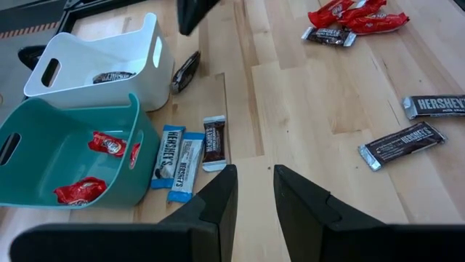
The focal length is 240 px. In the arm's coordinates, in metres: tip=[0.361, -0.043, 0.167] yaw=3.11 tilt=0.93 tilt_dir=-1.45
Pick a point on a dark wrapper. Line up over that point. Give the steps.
Dark wrapper: at (418, 137)
Spot straight below the gripper: (276, 235)
Offset right in the image ≈ 0.165 m
Offset up in the image ≈ 0.091 m
Image right, in the arm's axes = (cos(yaw), sin(yaw)) = (cos(3.11), sin(3.11)) = (-1.000, 0.032)
Image up, in the arm's axes = (-sin(yaw), cos(yaw)) = (-0.032, -1.000)
Move = offset right × image right + offset up × image up = 0.165 × (-1.000, 0.032) + 0.091 × (-0.032, -1.000) = (-0.168, -0.086) m
Goal = tip + move = (0.361, -0.043) + (-0.168, -0.086) = (0.193, -0.129) m
Length of the move = √((-0.168)² + (-0.086)²) = 0.189 m
Lined up before moving (within 0.02 m)? 0.189 ≥ 0.02, so no
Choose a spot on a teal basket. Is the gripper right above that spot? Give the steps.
Teal basket: at (52, 160)
Spot straight below the gripper: (276, 235)
Offset right in the image ≈ -0.329 m
Offset up in the image ≈ 0.115 m
Image right, in the arm's axes = (cos(yaw), sin(yaw)) = (cos(3.11), sin(3.11)) = (-1.000, 0.032)
Image up, in the arm's axes = (-sin(yaw), cos(yaw)) = (-0.032, -1.000)
Move = offset right × image right + offset up × image up = -0.329 × (-1.000, 0.032) + 0.115 × (-0.032, -1.000) = (0.325, -0.126) m
Goal = tip + move = (0.361, -0.043) + (0.325, -0.126) = (0.686, -0.169) m
Length of the move = √(0.325² + (-0.126)²) = 0.349 m
Lined up (within 0.02 m)? 0.349 ≥ 0.02, so no
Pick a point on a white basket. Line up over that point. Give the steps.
White basket: at (118, 53)
Spot straight below the gripper: (276, 235)
Offset right in the image ≈ -0.254 m
Offset up in the image ≈ 0.310 m
Image right, in the arm's axes = (cos(yaw), sin(yaw)) = (cos(3.11), sin(3.11)) = (-1.000, 0.032)
Image up, in the arm's axes = (-sin(yaw), cos(yaw)) = (-0.032, -1.000)
Move = offset right × image right + offset up × image up = -0.254 × (-1.000, 0.032) + 0.310 × (-0.032, -1.000) = (0.244, -0.318) m
Goal = tip + move = (0.361, -0.043) + (0.244, -0.318) = (0.605, -0.361) m
Length of the move = √(0.244² + (-0.318)²) = 0.401 m
Lined up before moving (within 0.02 m)? 0.401 ≥ 0.02, so no
